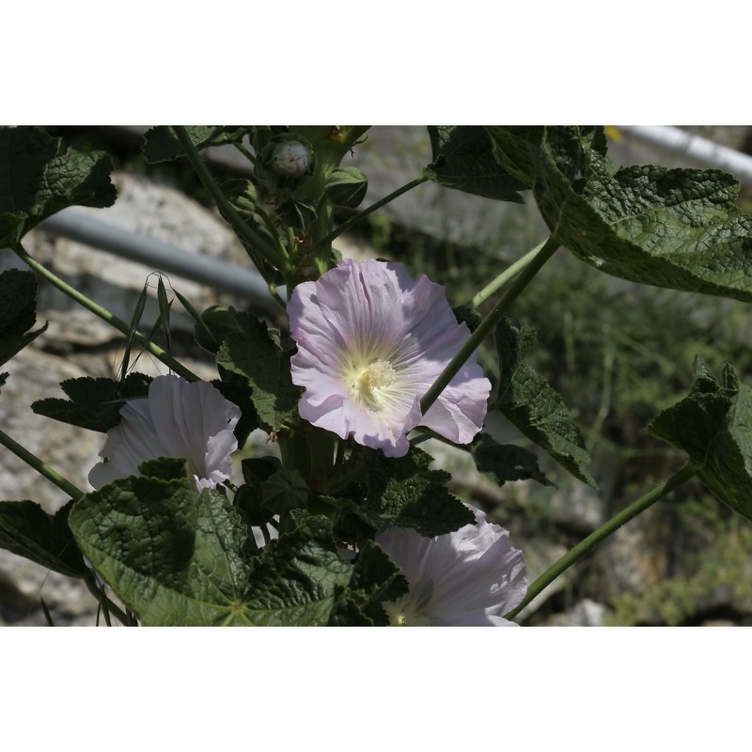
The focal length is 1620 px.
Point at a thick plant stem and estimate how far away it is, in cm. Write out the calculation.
Position in the image: (603, 536)
Opposite edges: (505, 615), (691, 466)
Apparent span = sqrt((691 - 505)^2 + (615 - 466)^2) = 238 px
Actual span: about 9.4 cm
Depth = focal length * actual span / apparent span = 1620 * 9.4 / 238 = 64.0 cm
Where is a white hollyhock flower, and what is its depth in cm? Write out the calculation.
Position in the image: (382, 357)
Opposite edges: (301, 284), (472, 438)
Apparent span = sqrt((472 - 301)^2 + (438 - 284)^2) = 230 px
Actual span: about 8.8 cm
Depth = focal length * actual span / apparent span = 1620 * 8.8 / 230 = 62.0 cm
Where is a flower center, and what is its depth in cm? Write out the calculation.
Position in the image: (374, 383)
Opposite edges: (366, 406), (383, 360)
Apparent span = sqrt((383 - 366)^2 + (406 - 360)^2) = 49 px
Actual span: about 1.9 cm
Depth = focal length * actual span / apparent span = 1620 * 1.9 / 49 = 62.8 cm
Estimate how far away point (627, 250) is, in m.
0.541
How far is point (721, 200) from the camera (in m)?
0.582
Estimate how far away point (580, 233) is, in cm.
54.7
